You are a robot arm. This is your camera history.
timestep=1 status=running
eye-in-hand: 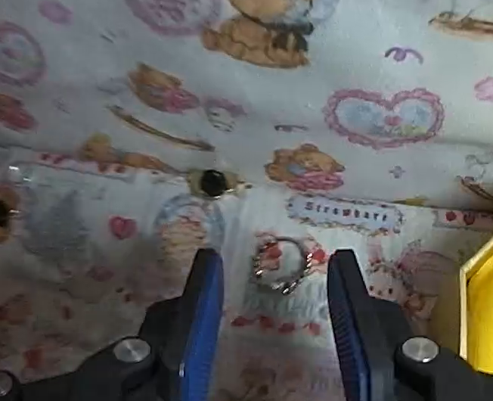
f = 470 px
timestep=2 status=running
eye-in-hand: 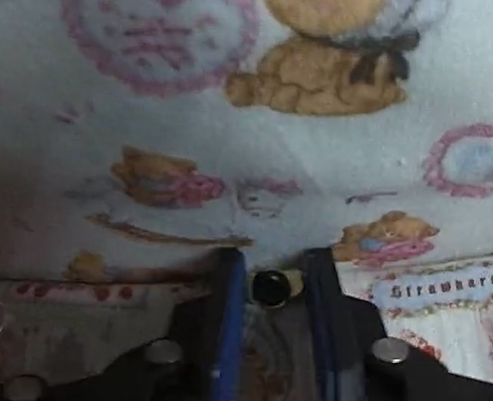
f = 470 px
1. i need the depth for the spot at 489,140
Roughly 0.081 m.
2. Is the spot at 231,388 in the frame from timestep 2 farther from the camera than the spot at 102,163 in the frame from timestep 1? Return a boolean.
False
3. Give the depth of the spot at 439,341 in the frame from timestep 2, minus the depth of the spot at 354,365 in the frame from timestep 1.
0.031 m.
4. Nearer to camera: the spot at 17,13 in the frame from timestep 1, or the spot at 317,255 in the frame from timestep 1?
The spot at 17,13 in the frame from timestep 1.
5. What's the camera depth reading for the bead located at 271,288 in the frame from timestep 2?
Roughly 0.124 m.
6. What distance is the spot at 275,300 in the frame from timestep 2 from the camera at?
Roughly 0.125 m.
